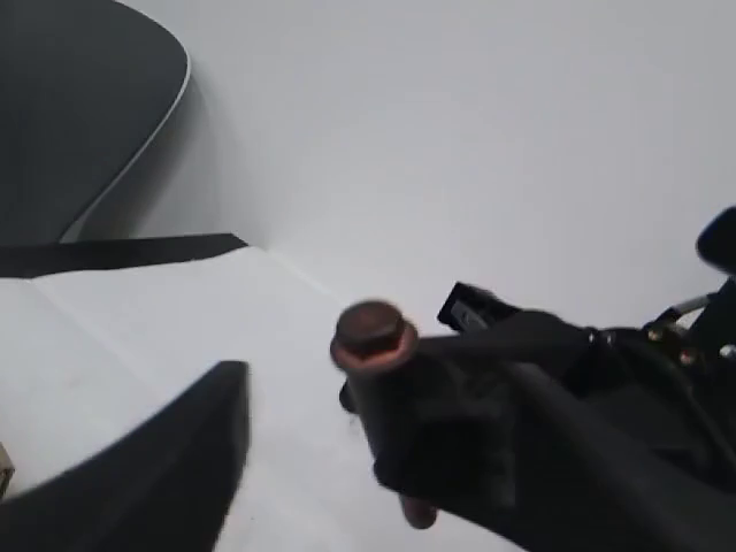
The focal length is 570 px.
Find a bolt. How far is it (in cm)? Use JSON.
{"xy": [372, 327], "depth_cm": 12.9}
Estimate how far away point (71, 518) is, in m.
0.06
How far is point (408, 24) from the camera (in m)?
0.78
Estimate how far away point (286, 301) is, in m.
0.78
